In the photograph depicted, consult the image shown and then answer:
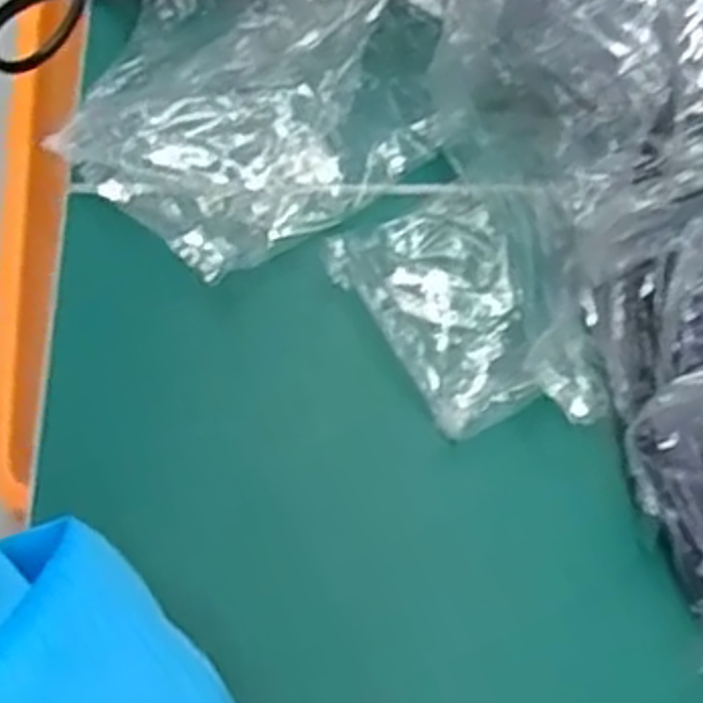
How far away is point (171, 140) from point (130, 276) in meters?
0.053

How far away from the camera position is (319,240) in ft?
1.293

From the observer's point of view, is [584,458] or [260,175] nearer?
[584,458]

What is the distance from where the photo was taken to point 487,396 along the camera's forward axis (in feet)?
1.230

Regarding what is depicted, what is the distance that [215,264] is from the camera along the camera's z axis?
0.387 m

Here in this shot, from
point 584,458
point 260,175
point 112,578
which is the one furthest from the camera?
point 260,175

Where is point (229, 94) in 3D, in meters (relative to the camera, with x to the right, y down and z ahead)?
(-0.043, -0.092, 0.415)

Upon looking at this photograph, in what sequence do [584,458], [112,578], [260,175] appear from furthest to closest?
[260,175], [584,458], [112,578]

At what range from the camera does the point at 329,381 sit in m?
0.383

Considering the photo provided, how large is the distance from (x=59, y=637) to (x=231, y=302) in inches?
5.62

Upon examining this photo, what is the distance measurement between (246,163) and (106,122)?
5.2cm

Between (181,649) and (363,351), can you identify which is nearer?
(181,649)

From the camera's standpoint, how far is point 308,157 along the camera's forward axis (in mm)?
411

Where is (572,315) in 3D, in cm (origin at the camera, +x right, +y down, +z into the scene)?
(7.1, -1.2, 38.0)

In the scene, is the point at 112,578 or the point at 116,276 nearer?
the point at 112,578

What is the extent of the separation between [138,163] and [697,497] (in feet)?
0.697

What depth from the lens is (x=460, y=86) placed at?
40.6cm

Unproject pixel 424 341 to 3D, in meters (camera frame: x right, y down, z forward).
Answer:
(0.023, -0.003, 0.383)

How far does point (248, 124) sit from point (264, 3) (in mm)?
50

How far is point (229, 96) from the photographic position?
0.415 meters

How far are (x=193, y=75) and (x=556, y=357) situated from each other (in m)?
0.166

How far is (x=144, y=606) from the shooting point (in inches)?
11.89

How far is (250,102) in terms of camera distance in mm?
414
